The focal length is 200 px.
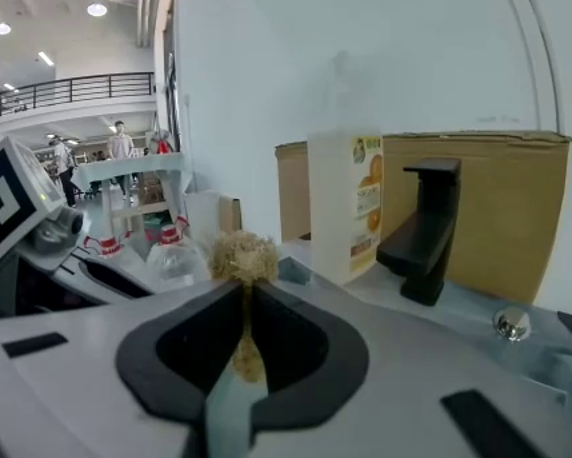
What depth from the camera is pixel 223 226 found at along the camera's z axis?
1.062 m

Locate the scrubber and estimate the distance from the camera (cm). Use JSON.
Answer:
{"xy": [243, 253], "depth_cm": 12.0}

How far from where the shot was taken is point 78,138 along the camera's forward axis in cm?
328.3

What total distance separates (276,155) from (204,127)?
2.835 feet

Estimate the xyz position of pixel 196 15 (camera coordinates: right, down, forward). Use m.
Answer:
(-0.592, -1.496, 0.822)

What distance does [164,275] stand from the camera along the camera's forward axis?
2.289 feet

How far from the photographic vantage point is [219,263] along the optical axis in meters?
0.117

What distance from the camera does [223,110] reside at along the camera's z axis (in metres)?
0.830

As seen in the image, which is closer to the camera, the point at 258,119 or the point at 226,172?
the point at 258,119

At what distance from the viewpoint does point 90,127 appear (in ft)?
10.957

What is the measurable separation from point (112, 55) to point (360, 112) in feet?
20.923

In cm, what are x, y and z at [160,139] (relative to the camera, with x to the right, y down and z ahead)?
(-259.8, -178.4, 335.9)

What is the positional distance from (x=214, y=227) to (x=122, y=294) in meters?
1.008

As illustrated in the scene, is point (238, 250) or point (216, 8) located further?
point (216, 8)

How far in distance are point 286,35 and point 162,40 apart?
546.9 cm

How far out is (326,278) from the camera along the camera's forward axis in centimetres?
30.8

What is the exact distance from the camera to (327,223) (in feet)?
0.903

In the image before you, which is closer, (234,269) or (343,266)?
(234,269)
